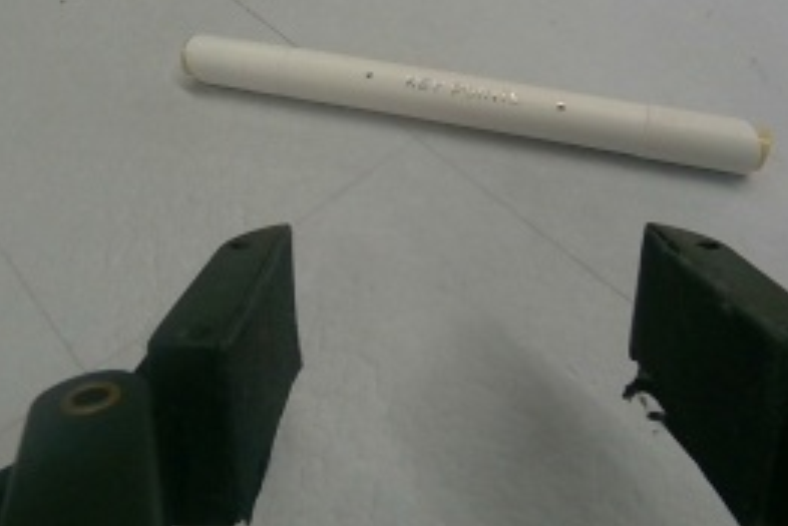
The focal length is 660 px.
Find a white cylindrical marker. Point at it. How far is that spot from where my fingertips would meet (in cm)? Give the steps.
Where the fingertips would meet: pixel (459, 274), depth ≈ 11.2 cm
White cylindrical marker: pixel (470, 103), depth ≈ 15.9 cm
Forward = object depth − fingertip depth = 15.9 − 11.2 = 4.7 cm
Right of the fingertips ≈ 0.6 cm
Down from the fingertips ≈ -3.9 cm
Total distance = √(forward² + right² + down²) = √(4.7² + 0.6² + (-3.9)²) = 6.1 cm
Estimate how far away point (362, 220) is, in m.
0.152
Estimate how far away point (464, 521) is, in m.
0.115
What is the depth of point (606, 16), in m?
0.193
